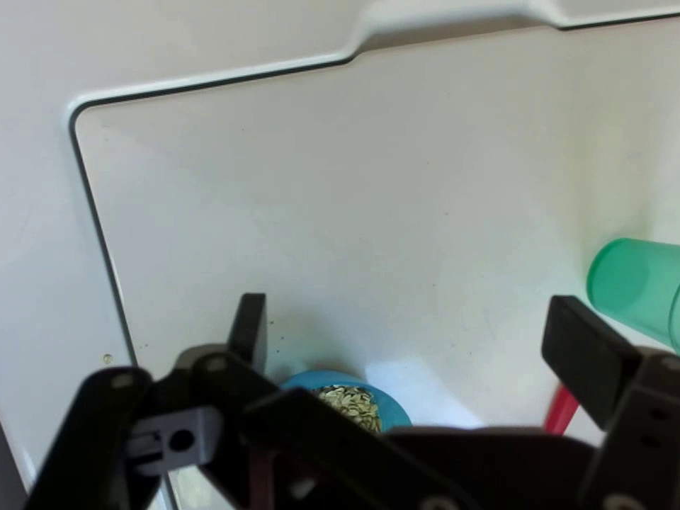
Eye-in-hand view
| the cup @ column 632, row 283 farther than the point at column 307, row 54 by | 7.1 cm. |
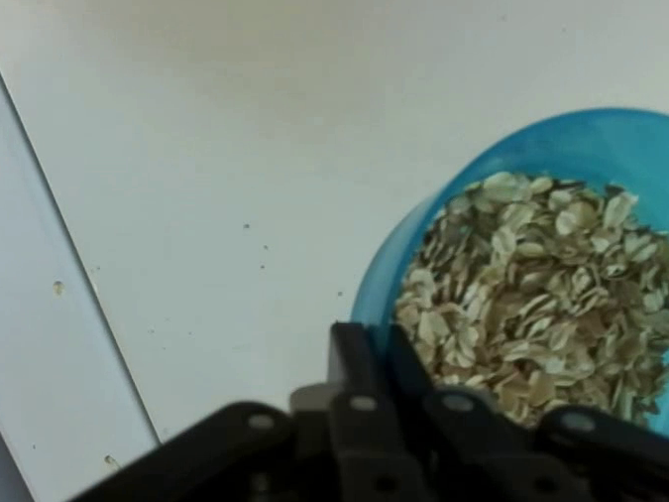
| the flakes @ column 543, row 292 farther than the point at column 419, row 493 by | 10.4 cm. |
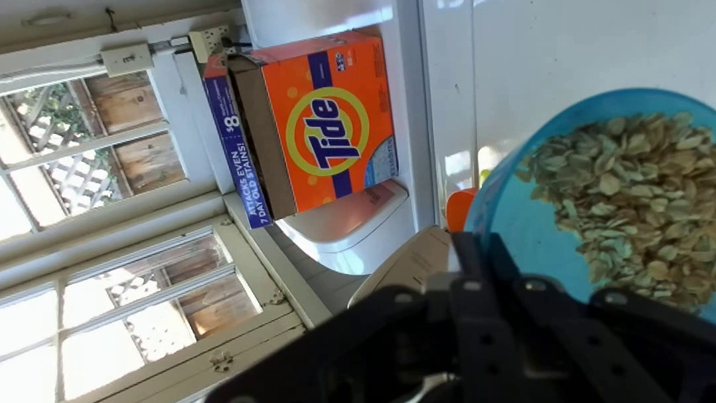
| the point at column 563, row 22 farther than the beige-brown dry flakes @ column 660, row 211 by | 24.6 cm. |
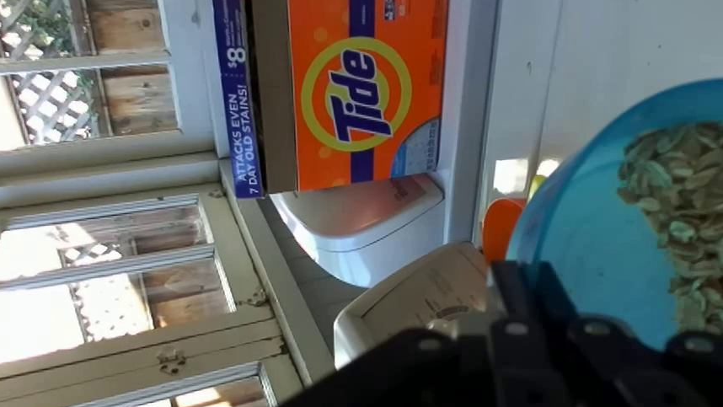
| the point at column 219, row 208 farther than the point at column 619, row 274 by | 123.1 cm. |
